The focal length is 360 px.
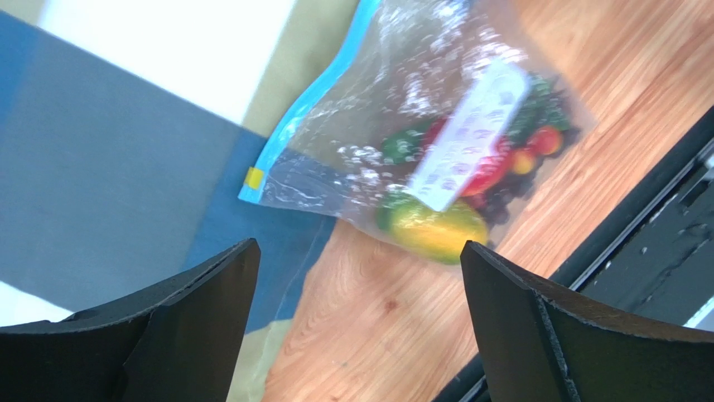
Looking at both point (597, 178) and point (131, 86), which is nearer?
point (131, 86)

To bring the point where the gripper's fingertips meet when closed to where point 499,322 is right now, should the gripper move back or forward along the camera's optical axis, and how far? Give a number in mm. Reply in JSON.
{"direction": "back", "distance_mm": 40}

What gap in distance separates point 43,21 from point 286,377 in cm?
39.1

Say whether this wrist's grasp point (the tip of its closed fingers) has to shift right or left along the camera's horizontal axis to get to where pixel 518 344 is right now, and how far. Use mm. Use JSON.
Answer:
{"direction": "right", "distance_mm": 42}

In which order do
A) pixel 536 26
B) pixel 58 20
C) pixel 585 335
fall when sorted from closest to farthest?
1. pixel 585 335
2. pixel 58 20
3. pixel 536 26

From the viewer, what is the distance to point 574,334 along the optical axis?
0.233ft

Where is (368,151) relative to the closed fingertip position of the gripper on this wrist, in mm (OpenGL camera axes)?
(6, 61, -139)

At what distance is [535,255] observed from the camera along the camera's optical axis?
0.415 meters

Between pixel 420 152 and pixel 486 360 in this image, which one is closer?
pixel 486 360

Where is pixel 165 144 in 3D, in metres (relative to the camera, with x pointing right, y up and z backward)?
(-0.132, 0.041, -0.242)

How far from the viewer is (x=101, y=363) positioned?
0.059 meters

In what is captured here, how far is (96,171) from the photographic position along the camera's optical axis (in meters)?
0.237

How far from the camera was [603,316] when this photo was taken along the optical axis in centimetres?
7.7

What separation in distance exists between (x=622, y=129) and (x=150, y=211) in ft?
1.550

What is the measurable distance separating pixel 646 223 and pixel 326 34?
0.410 metres

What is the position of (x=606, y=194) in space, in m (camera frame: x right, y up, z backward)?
(0.278, 0.012, -0.409)

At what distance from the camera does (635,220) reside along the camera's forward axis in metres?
0.413

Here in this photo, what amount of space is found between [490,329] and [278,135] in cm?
20.4

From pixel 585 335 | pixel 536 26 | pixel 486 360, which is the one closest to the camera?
pixel 585 335

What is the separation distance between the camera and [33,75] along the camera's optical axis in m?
0.232

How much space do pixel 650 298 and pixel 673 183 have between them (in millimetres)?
135

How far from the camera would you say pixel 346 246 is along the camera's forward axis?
0.410 meters

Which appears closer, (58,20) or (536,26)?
(58,20)

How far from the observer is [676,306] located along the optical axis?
1.364 feet

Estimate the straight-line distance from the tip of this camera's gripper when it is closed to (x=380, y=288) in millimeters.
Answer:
278

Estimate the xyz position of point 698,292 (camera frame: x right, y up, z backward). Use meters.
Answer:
(0.389, -0.102, -0.415)

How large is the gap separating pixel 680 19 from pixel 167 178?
534 mm
